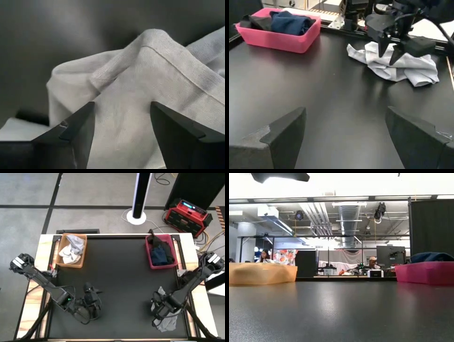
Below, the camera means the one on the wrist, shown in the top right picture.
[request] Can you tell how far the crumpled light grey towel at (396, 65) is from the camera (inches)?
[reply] 16.9 in
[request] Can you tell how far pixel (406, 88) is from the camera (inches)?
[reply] 16.4 in
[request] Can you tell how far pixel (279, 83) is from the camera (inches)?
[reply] 15.8 in
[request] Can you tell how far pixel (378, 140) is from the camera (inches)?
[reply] 12.0 in
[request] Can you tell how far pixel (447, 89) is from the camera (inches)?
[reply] 16.6 in
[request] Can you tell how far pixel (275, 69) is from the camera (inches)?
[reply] 17.5 in
